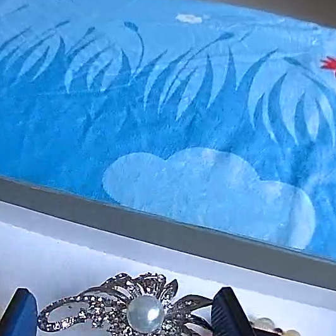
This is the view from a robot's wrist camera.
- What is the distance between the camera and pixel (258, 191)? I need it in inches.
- 7 inches
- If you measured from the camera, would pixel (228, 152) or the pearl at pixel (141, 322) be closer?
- the pearl at pixel (141, 322)
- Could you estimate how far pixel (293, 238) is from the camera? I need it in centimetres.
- 17 centimetres
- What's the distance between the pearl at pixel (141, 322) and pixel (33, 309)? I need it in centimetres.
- 3 centimetres
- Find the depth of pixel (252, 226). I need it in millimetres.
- 171 millimetres
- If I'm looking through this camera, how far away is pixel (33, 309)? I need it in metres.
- 0.11 metres
